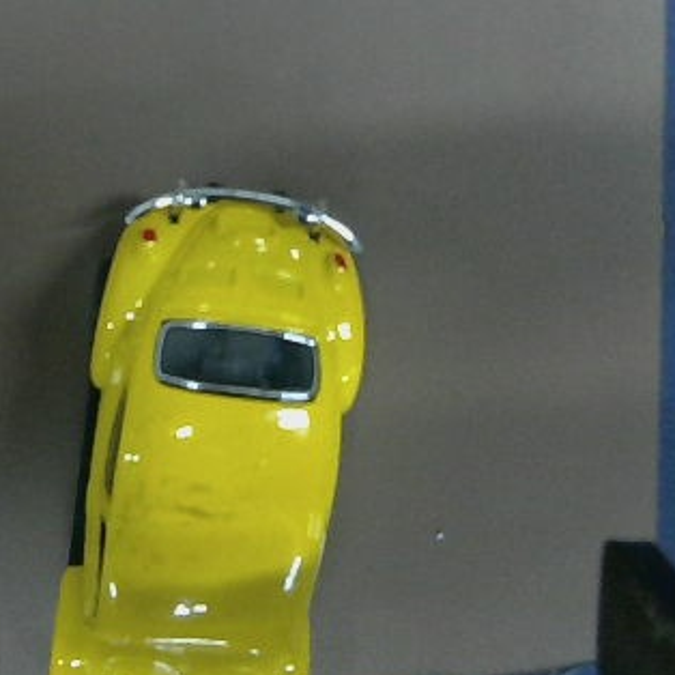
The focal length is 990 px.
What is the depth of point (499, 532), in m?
0.198
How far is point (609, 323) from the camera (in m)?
0.189
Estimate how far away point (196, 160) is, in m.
0.179
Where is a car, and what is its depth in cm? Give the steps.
Position in the image: (231, 332)
Endpoints: (92, 446), (337, 479)
Span in the image = √((337 − 92)² + (479 − 446)²) = 247 px
Actual span ≈ 3.9 cm
Distance from the camera = focal length × actual span ÷ span in the image = 990 × 3.9 ÷ 247 = 15.6 cm
